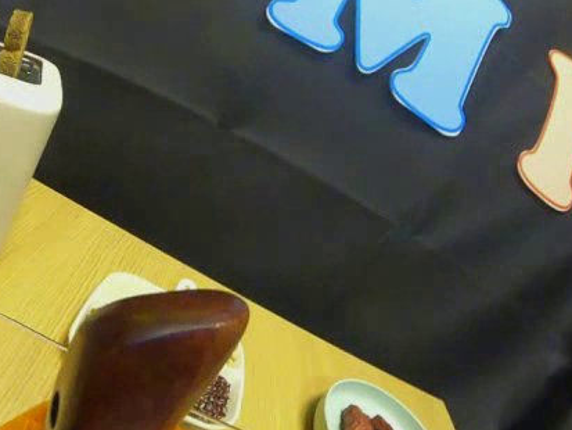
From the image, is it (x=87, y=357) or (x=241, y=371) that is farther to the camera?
(x=241, y=371)

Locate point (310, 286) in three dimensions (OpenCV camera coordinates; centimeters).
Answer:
(4.3, 12.0, 68.4)

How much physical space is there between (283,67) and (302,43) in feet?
0.160

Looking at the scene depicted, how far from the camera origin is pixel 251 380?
39.5 cm

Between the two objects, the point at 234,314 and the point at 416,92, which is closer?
the point at 234,314

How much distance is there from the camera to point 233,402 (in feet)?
1.087

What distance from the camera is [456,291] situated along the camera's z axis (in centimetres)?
73.7

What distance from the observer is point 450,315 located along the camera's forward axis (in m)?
0.747

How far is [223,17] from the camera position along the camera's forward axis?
53.9cm

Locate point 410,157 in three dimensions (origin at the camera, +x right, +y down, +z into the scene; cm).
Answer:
(19.7, -9.4, 66.2)

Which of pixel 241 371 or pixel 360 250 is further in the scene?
pixel 360 250

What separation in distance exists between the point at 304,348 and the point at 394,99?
15.91 inches

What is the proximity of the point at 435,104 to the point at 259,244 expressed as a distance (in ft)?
1.207

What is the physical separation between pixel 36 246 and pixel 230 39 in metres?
0.389

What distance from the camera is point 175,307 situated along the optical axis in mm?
69

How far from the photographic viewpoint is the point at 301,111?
0.605 meters

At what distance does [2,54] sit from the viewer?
25.0 centimetres

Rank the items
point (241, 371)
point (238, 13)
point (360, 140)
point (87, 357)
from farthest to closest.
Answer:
1. point (360, 140)
2. point (238, 13)
3. point (241, 371)
4. point (87, 357)

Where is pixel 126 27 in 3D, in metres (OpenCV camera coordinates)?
(-0.184, -0.280, 0.509)

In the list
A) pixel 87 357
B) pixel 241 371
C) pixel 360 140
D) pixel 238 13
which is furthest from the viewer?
pixel 360 140

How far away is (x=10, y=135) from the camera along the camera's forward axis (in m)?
0.224

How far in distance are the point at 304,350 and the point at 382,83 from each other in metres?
0.417
